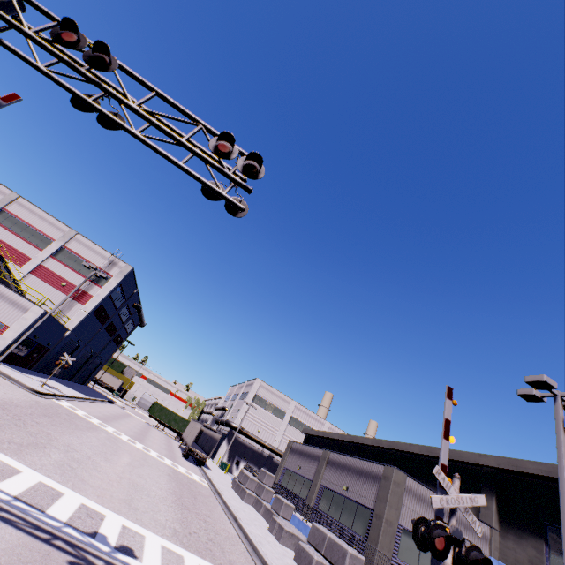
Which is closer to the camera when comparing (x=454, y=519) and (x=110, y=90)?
(x=110, y=90)

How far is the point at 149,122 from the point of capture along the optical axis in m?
6.82

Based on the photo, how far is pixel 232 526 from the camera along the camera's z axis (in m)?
15.9

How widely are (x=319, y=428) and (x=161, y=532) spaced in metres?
49.5

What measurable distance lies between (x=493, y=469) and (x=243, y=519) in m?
17.6

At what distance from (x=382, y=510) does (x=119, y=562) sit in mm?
14888

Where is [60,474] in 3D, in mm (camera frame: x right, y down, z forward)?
(-7712, 6669, 9812)

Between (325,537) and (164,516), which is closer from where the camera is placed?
(164,516)

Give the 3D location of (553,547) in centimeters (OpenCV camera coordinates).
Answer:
(1515, 1480, 1577)

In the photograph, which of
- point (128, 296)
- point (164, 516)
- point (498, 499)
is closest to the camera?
point (164, 516)

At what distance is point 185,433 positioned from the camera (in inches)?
1686

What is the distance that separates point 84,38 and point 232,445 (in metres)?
53.0

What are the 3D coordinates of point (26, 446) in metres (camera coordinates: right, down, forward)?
(-9.52, 6.08, 10.49)

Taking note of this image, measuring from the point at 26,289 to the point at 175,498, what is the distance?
30705 millimetres

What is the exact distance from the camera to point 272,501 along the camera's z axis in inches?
952

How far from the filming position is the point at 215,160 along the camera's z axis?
318 inches

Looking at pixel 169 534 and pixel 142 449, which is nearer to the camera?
pixel 169 534

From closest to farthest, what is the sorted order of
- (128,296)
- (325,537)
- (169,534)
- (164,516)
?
1. (169,534)
2. (164,516)
3. (325,537)
4. (128,296)

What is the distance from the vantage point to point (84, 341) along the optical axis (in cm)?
3750

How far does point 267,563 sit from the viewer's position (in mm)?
12094

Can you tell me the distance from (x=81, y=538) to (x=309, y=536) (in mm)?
14305

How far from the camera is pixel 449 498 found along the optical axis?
7.65m

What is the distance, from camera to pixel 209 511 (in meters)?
16.2
